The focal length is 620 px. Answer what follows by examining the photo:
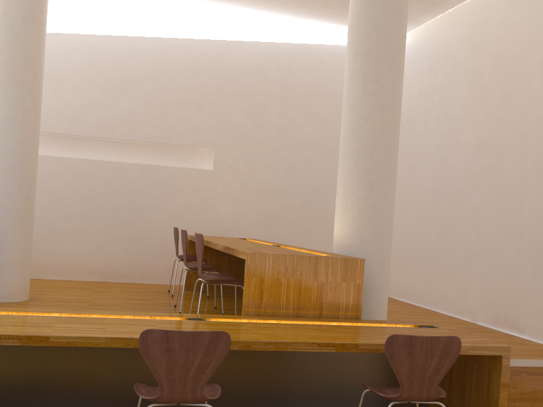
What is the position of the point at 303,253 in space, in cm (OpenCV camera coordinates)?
(21, 33, 415)

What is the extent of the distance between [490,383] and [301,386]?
1.09 meters

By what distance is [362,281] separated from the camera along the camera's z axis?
391cm

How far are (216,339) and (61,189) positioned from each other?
4.89 metres

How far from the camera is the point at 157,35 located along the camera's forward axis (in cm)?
736

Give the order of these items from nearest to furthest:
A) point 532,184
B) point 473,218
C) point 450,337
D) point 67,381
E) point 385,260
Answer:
point 450,337 → point 67,381 → point 385,260 → point 532,184 → point 473,218

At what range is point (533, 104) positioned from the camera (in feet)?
17.2

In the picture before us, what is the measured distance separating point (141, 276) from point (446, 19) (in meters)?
4.41

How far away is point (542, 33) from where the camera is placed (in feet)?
17.1

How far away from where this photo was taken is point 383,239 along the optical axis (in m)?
4.42

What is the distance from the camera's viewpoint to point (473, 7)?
628cm

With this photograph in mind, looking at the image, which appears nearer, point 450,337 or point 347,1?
point 450,337

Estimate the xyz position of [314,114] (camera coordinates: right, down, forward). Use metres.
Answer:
(0.53, -1.09, 7.69)

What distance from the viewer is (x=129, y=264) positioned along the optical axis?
7.12 m

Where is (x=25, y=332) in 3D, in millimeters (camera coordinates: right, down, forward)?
(-1100, 576, 2735)

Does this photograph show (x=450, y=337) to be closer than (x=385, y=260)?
Yes

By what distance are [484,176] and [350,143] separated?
6.51 ft

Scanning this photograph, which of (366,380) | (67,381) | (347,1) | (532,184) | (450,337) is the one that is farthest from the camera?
(347,1)

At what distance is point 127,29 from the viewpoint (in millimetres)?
7274

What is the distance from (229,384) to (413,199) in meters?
4.16

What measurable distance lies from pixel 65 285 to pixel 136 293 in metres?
0.86

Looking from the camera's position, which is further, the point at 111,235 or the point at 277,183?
the point at 277,183

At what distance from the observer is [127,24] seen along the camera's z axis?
23.9 feet
